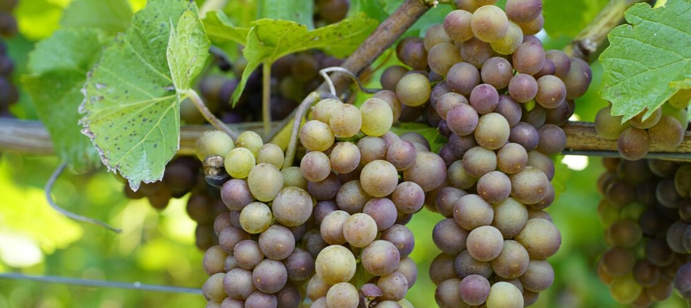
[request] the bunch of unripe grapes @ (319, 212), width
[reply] 83 mm wide.
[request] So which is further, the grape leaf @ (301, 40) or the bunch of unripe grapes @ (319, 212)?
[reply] I think the grape leaf.
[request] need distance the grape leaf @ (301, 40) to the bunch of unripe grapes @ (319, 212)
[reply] Roughly 108 mm in a straight line.
